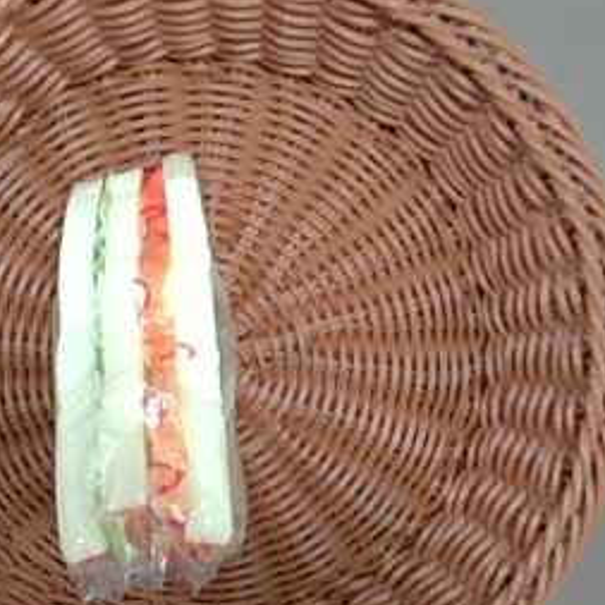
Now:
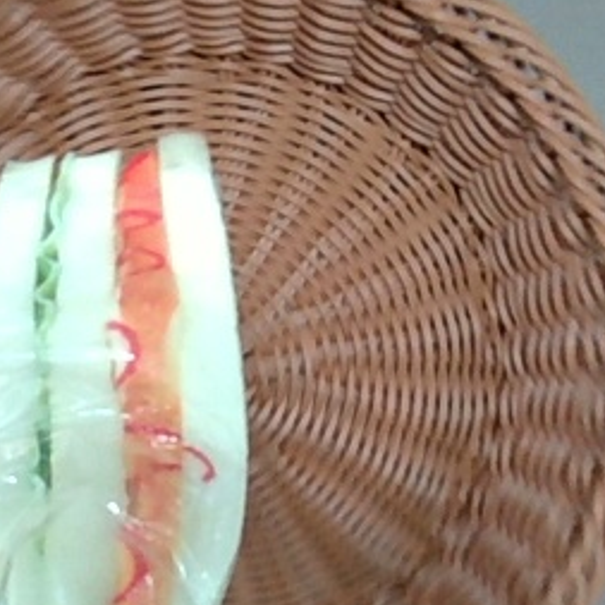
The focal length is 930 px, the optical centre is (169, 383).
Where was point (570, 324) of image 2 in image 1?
[542, 280]
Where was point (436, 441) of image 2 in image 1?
[428, 403]
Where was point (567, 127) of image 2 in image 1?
[522, 96]
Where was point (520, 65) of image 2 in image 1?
[471, 42]
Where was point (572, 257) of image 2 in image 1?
[538, 216]
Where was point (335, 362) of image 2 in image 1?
[327, 337]
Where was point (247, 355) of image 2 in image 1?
[242, 338]
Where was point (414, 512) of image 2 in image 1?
[413, 473]
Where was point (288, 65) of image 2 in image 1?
[257, 62]
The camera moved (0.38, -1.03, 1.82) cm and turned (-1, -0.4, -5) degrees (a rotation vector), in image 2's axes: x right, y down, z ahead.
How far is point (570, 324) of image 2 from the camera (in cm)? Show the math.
In image 1: (542, 280)
Lens distortion: small
Without the rotation = (542, 280) rotated by (1, 0.4, 5) degrees = (559, 297)
Disparity in y = 297 - 324 = -27 px
Pixels from centre = 297 - 383 = -86 px
Depth = (focal length * move down - pixels from centre * move ahead) / disparity = (930 * (-1.03) - (-86) * 1.82) / (-27) = (-957.9 - (-156.52)) / (-27) = -801.38 / (-27) = 29.7 cm
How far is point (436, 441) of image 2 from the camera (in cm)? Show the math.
In image 1: (428, 403)
Lens distortion: small
Without the rotation = (428, 403) rotated by (1, 0.4, 5) degrees = (433, 410)
Disparity in y = 410 - 441 = -31 px
Pixels from centre = 410 - 383 = 27 px
Depth = (focal length * move down - pixels from centre * move ahead) / disparity = (930 * (-1.03) - 27 * 1.82) / (-31) = (-957.9 - 49.14) / (-31) = -1007.04 / (-31) = 32.5 cm
